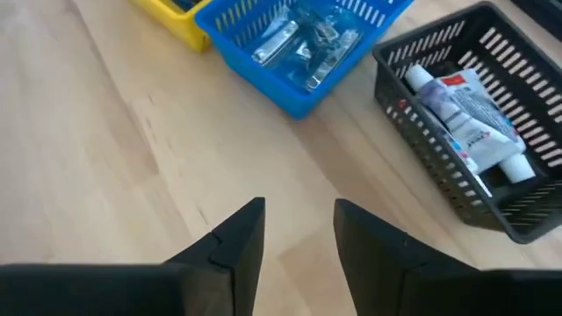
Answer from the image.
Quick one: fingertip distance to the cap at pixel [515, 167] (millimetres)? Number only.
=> 193
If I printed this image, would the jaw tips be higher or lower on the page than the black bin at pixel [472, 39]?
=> lower
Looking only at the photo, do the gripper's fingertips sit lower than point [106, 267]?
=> no
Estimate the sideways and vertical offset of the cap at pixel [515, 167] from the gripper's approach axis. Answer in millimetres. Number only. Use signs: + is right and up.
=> [165, -23]
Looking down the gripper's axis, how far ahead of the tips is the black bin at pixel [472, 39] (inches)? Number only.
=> 6.3
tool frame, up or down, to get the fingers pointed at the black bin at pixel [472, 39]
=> up
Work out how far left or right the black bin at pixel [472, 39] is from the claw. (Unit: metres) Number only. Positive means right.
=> 0.152
